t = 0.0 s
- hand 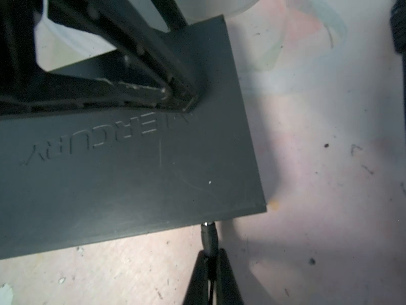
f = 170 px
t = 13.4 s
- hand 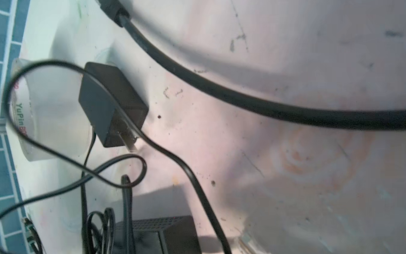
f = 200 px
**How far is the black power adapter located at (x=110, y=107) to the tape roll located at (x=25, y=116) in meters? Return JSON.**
{"answer_m": 0.172}

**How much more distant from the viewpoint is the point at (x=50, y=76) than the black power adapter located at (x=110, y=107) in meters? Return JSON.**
{"answer_m": 0.060}

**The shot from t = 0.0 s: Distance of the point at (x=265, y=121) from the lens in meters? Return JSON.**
{"answer_m": 0.110}

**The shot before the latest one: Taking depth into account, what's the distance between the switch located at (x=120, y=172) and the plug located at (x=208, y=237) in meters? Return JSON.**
{"answer_m": 0.057}

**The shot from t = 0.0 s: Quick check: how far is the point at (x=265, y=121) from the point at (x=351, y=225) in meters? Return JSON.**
{"answer_m": 0.071}

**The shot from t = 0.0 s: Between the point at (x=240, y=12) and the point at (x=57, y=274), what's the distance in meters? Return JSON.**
{"answer_m": 0.215}

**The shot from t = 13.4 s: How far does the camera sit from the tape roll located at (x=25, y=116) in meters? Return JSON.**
{"answer_m": 0.239}

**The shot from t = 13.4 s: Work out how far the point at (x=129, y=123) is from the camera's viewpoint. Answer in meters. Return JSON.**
{"answer_m": 0.140}

